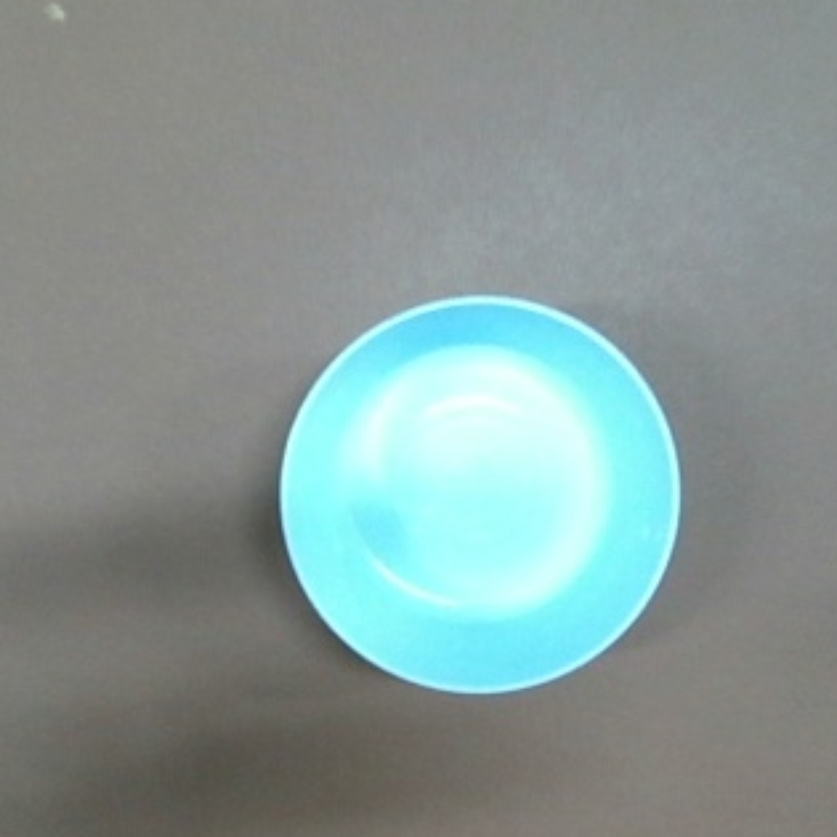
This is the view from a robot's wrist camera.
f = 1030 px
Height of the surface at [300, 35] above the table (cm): 0.0
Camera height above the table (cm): 34.7
